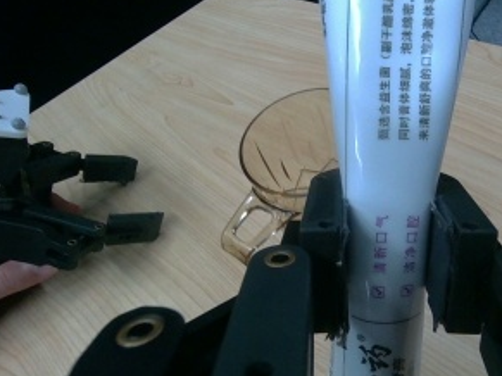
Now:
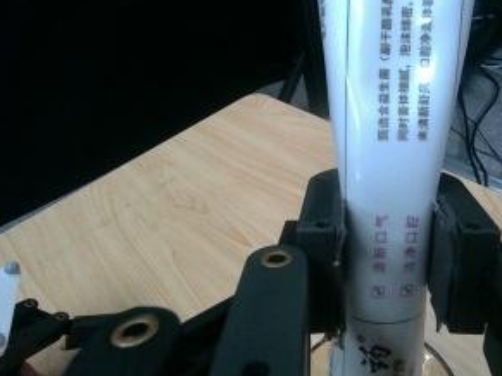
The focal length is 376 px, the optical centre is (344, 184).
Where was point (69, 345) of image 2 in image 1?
[86, 177]
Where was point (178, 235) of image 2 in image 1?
[169, 104]
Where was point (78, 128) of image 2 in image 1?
[70, 54]
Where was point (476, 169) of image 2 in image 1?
hidden
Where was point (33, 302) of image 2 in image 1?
[50, 145]
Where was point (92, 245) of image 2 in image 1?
[95, 122]
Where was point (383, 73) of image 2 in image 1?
moved
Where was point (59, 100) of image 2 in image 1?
[45, 26]
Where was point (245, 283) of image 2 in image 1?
on the gripper
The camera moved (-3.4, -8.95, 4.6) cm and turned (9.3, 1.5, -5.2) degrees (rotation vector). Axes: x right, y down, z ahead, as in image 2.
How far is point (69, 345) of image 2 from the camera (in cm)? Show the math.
Match in image 1: (86, 177)
Lens distortion: small
With the camera's turn undone = (86, 177) rotated by (-9.3, -1.5, 5.2) degrees = (69, 214)
Shift in y = 214 - 345 = -131 px
Pixels from centre = 214 - 184 = 30 px
Depth = (focal length * move down - pixels from centre * move ahead) / shift = (376 * (-8.95) - 30 * 4.6) / (-131) = (-3365.2 - 138) / (-131) = -3503.2 / (-131) = 26.7 cm
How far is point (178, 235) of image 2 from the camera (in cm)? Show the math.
Match in image 1: (169, 104)
Lens distortion: small
With the camera's turn undone = (169, 104) rotated by (-9.3, -1.5, 5.2) degrees = (166, 150)
Shift in y = 150 - 235 = -85 px
Pixels from centre = 150 - 184 = -34 px
Depth = (focal length * move down - pixels from centre * move ahead) / shift = (376 * (-8.95) - (-34) * 4.6) / (-85) = (-3365.2 - (-156.4)) / (-85) = -3208.8 / (-85) = 37.8 cm
